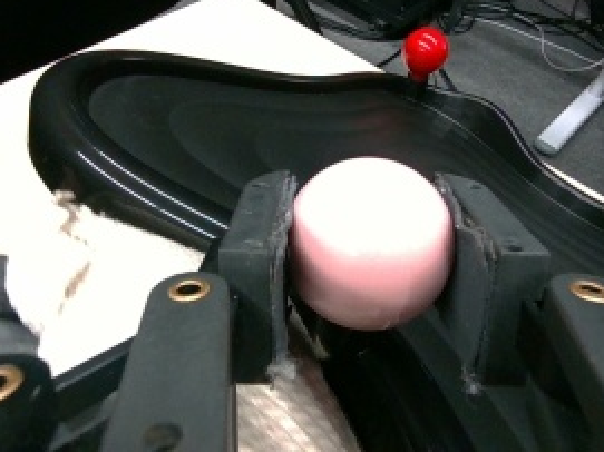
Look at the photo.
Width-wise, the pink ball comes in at 1.1 inches.
